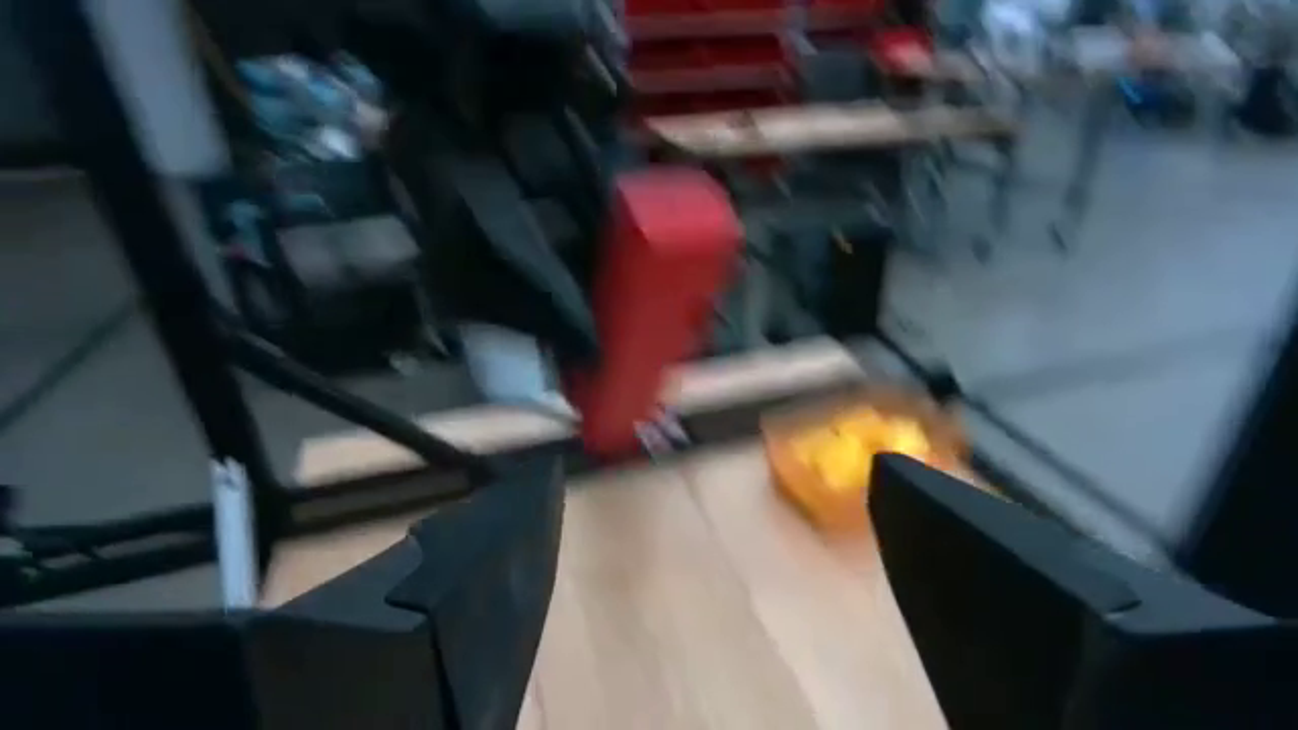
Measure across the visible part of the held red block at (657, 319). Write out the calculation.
True size ≈ 3.2 cm
Edge pixels: (593, 301), (704, 332)
Apparent size = sqrt((704 - 593)^2 + (332 - 301)^2) = 115 px
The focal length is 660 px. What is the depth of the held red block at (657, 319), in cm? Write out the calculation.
Depth = focal length * true size / apparent size = 660 * 3.2 / 115 = 18.4 cm
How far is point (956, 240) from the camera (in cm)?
393.8
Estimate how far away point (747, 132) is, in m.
3.40
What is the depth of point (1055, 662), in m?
0.06
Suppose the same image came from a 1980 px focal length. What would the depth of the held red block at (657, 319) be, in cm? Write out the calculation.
Depth = focal length * true size / apparent size = 1980 * 3.2 / 115 = 55.1 cm
